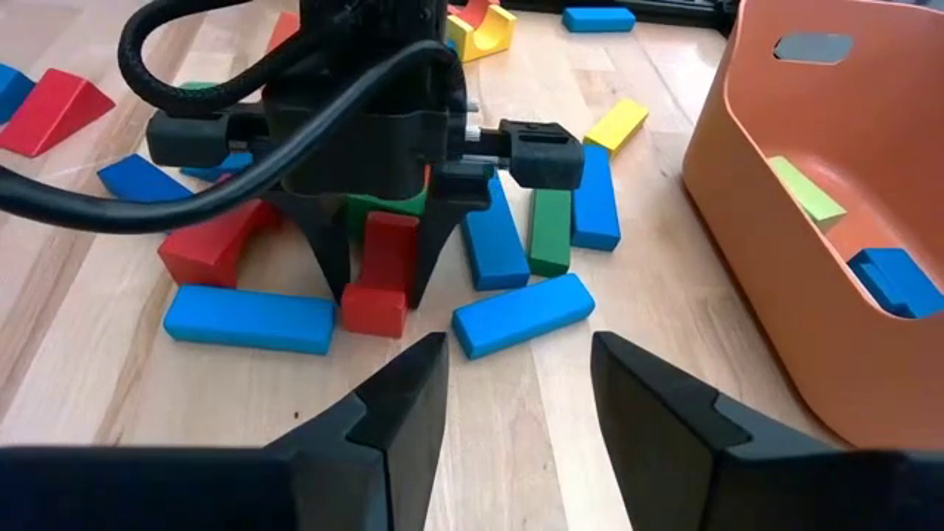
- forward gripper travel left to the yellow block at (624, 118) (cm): 29.6
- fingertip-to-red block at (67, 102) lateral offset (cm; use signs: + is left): 26.5
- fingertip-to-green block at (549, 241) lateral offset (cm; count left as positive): -3.2
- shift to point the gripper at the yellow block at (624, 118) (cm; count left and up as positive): -10.6, 3.4
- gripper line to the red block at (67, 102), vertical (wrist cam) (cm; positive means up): 4.8
